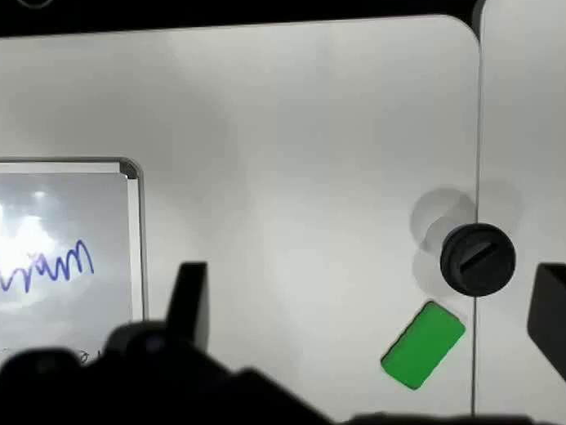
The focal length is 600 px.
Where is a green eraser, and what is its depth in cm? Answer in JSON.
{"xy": [434, 332], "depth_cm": 72.6}
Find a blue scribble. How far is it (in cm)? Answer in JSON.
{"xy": [38, 266], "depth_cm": 68.3}
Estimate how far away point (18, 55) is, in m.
0.63
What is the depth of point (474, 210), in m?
0.72
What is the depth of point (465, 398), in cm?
77.1
